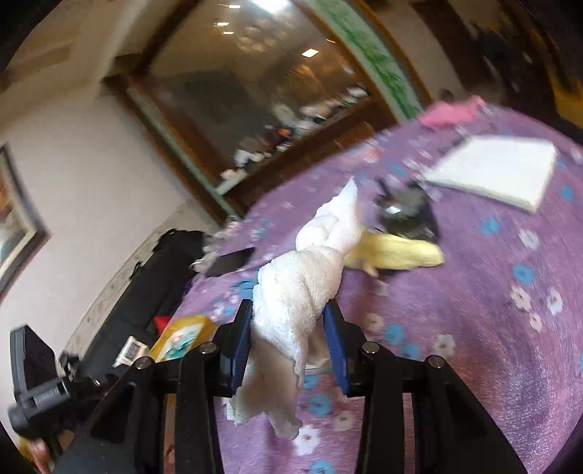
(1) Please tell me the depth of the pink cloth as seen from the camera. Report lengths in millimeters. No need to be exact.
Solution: Roughly 342 millimeters.
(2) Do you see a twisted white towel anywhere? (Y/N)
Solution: Y.
